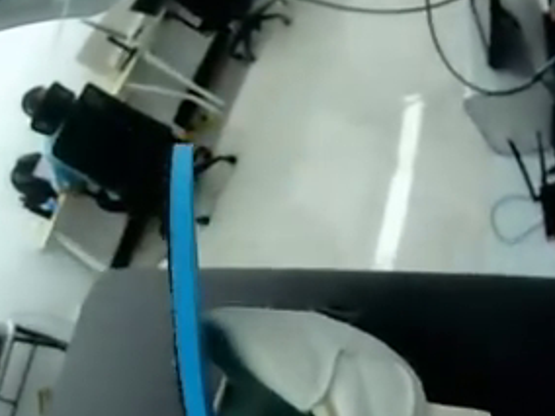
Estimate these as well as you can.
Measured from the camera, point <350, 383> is 11.9 centimeters away.
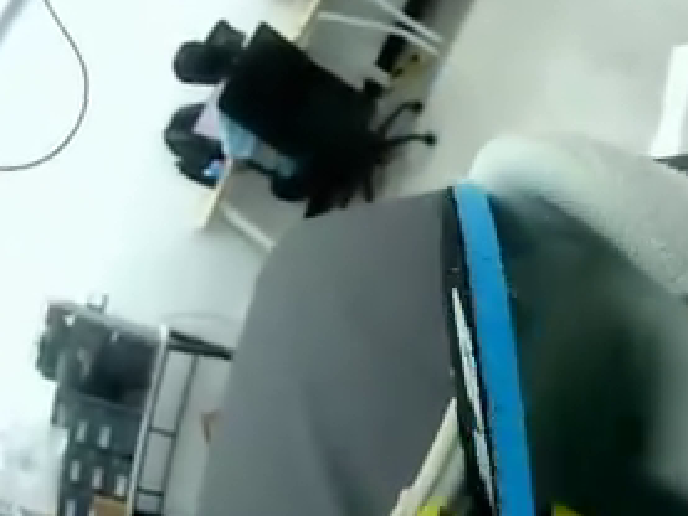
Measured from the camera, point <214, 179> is 267.4 centimeters away.
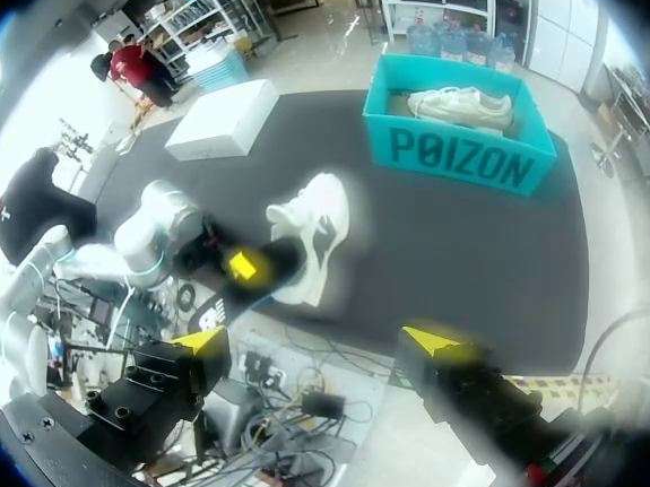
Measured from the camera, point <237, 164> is 67.4 centimeters away.
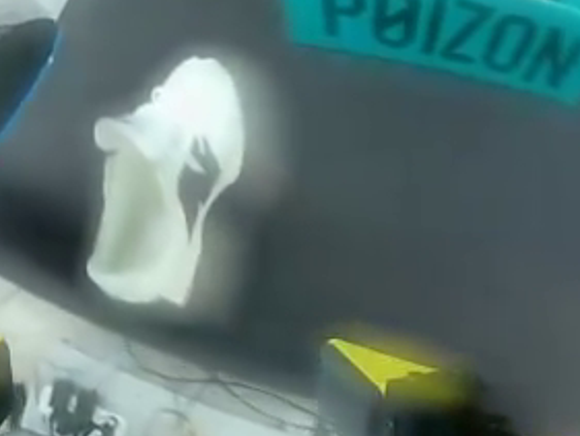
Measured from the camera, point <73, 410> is 100.2 centimeters away.
